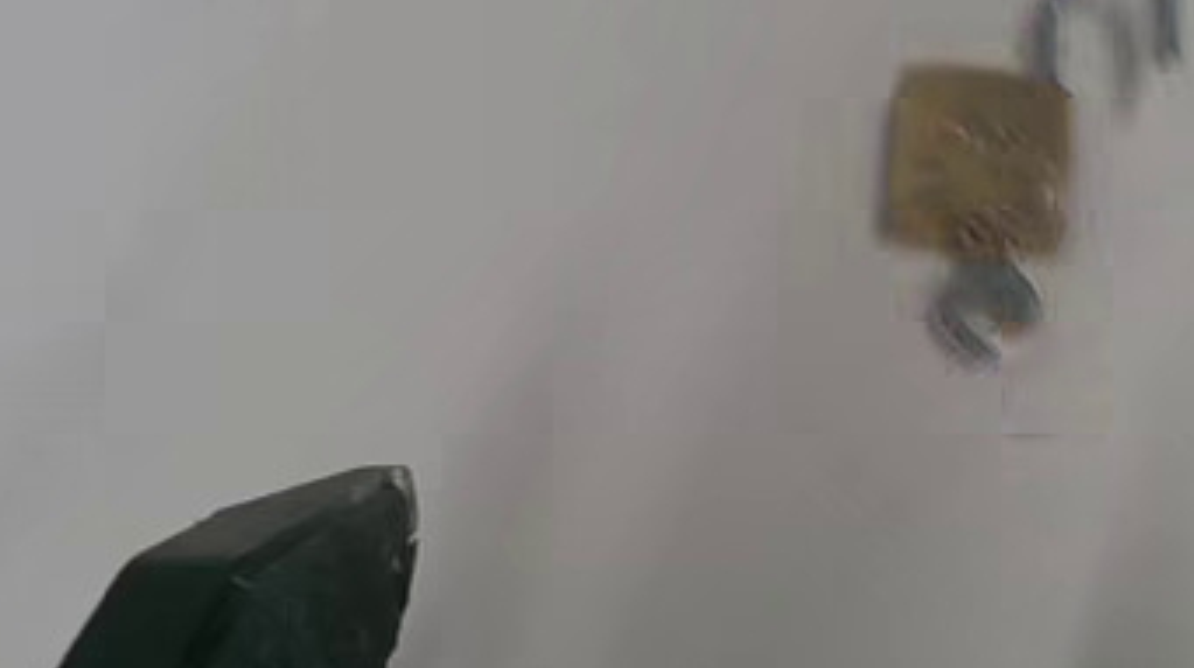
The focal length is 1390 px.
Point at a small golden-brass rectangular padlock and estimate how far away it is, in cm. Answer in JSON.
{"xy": [982, 134], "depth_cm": 18.5}
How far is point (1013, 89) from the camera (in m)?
0.188
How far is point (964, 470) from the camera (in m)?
0.164
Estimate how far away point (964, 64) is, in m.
0.191
